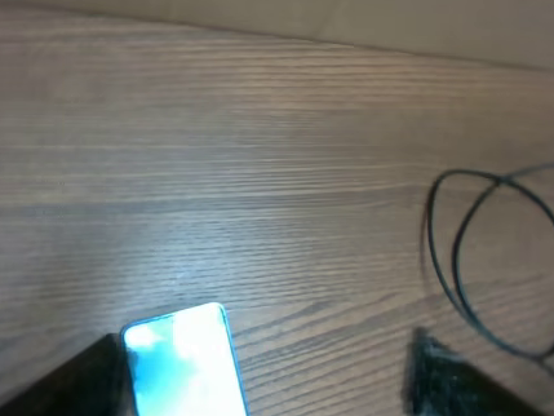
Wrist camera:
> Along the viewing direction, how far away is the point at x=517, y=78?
52.1 centimetres
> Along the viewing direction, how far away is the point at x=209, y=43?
38.3 centimetres
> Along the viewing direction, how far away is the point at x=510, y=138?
49.0 centimetres
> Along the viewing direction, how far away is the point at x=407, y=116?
44.3 centimetres
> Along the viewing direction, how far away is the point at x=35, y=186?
30.3 centimetres
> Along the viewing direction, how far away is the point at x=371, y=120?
42.5 centimetres
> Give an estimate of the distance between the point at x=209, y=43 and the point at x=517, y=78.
38.7 centimetres
